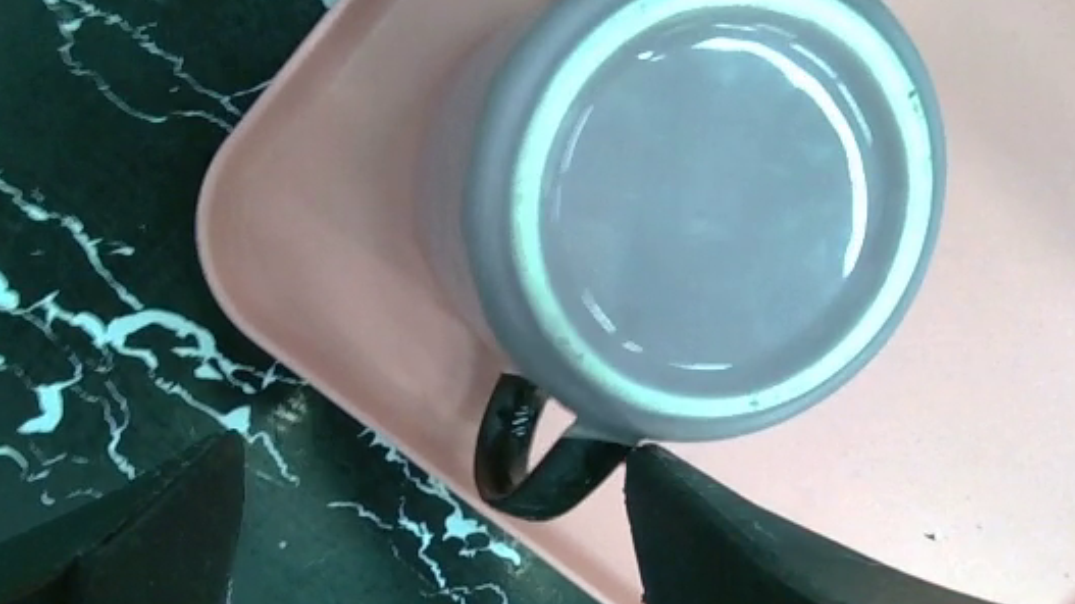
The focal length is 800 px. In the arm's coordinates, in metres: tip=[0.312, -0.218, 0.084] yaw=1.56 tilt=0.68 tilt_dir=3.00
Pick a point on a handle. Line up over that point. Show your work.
Handle: pixel (535, 494)
Where the gripper would land: (415, 383)
Offset right in the picture ≈ 0.022 m
Offset up in the picture ≈ -0.013 m
Picture right, in the arm's axes = (cos(yaw), sin(yaw)) = (cos(1.56), sin(1.56)) = (0.011, 1.000)
Picture up, in the arm's axes = (-sin(yaw), cos(yaw)) = (-1.000, 0.011)
Move = offset right × picture right + offset up × picture up = 0.022 × (0.011, 1.000) + (-0.013) × (-1.000, 0.011) = (0.013, 0.022) m
Target = tip + move = (0.312, -0.218) + (0.013, 0.022) = (0.325, -0.196) m
Distance to move = √(0.013² + 0.022²) = 0.026 m
Lined up already (within 0.02 m)? 0.026 ≥ 0.02, so no
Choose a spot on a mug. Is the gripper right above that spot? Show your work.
Mug: pixel (684, 180)
Where the gripper would land: (415, 383)
Offset right in the picture ≈ 0.036 m
Offset up in the picture ≈ 0.051 m
Picture right, in the arm's axes = (cos(yaw), sin(yaw)) = (cos(1.56), sin(1.56)) = (0.011, 1.000)
Picture up, in the arm's axes = (-sin(yaw), cos(yaw)) = (-1.000, 0.011)
Move = offset right × picture right + offset up × picture up = 0.036 × (0.011, 1.000) + 0.051 × (-1.000, 0.011) = (-0.051, 0.037) m
Target = tip + move = (0.312, -0.218) + (-0.051, 0.037) = (0.261, -0.181) m
Distance to move = √((-0.051)² + 0.037²) = 0.063 m
Lined up (within 0.02 m)? 0.063 ≥ 0.02, so no
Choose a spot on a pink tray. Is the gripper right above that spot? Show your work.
Pink tray: pixel (947, 466)
Where the gripper would land: (415, 383)
Offset right in the picture ≈ 0.162 m
Offset up in the picture ≈ -0.028 m
Picture right, in the arm's axes = (cos(yaw), sin(yaw)) = (cos(1.56), sin(1.56)) = (0.011, 1.000)
Picture up, in the arm's axes = (-sin(yaw), cos(yaw)) = (-1.000, 0.011)
Move = offset right × picture right + offset up × picture up = 0.162 × (0.011, 1.000) + (-0.028) × (-1.000, 0.011) = (0.030, 0.162) m
Target = tip + move = (0.312, -0.218) + (0.030, 0.162) = (0.342, -0.056) m
Distance to move = √(0.030² + 0.162²) = 0.165 m
Lined up (within 0.02 m)? 0.165 ≥ 0.02, so no
